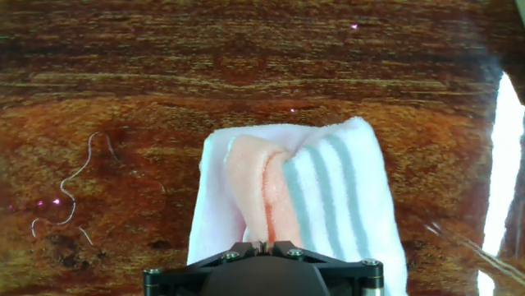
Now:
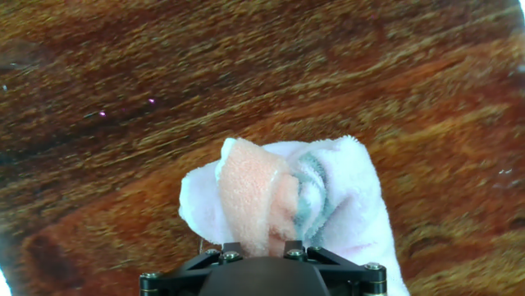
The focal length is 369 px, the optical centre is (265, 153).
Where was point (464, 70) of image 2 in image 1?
[315, 116]
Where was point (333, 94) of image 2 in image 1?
[207, 96]
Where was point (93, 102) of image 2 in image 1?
[6, 28]
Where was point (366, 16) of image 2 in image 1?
[254, 43]
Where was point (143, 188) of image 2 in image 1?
[25, 115]
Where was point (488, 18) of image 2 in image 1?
[349, 82]
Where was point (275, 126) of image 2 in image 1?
[151, 104]
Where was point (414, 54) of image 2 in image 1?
[281, 89]
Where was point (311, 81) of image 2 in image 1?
[193, 79]
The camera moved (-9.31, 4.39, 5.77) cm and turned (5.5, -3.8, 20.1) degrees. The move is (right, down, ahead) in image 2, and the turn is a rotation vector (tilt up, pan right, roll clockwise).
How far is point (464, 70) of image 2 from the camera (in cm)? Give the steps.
In image 1: (315, 116)
Lens distortion: small
Without the rotation = (315, 116) rotated by (-5.5, 3.8, -20.1) degrees = (330, 131)
Disparity in x = 330 − 464 = -134 px
Pixels from centre = 330 − 265 = 65 px
Depth = (focal length × move right − pixels from centre × move ahead) ÷ disparity = (369 × (-9.31) − 65 × 5.77) ÷ (-134) = (-3435.39 − 375.05) ÷ (-134) = -3810.44 ÷ (-134) = 28.4 cm
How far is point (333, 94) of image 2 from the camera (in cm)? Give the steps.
In image 1: (207, 96)
Lens distortion: small
Without the rotation = (207, 96) rotated by (-5.5, 3.8, -20.1) degrees = (222, 150)
Disparity in x = 222 − 333 = -111 px
Pixels from centre = 222 − 265 = -43 px
Depth = (focal length × move right − pixels from centre × move ahead) ÷ disparity = (369 × (-9.31) − (-43) × 5.77) ÷ (-111) = (-3435.39 − (-248.11)) ÷ (-111) = -3187.28 ÷ (-111) = 28.7 cm
